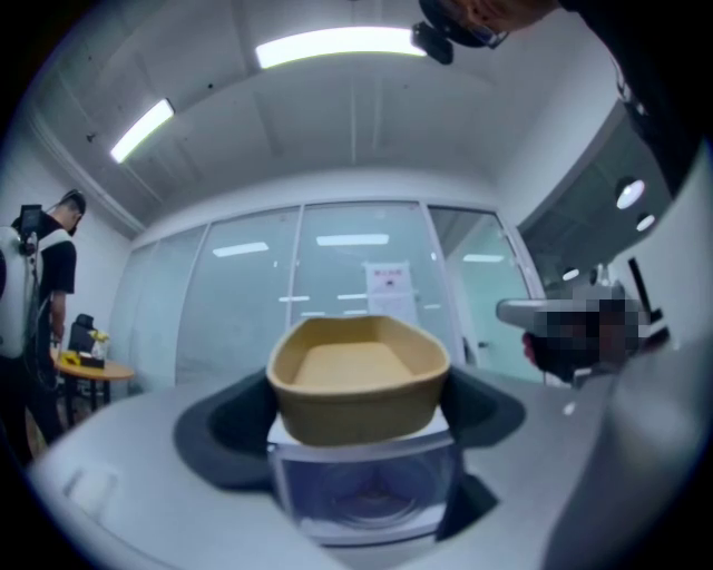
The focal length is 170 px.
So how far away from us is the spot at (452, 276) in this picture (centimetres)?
218
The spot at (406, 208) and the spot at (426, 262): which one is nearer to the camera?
spot at (426, 262)
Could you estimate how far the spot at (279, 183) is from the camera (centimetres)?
154
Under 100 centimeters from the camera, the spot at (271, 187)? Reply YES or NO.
NO.
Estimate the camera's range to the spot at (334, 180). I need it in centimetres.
152
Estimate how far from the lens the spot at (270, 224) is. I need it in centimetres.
131
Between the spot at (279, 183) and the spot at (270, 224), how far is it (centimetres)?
62
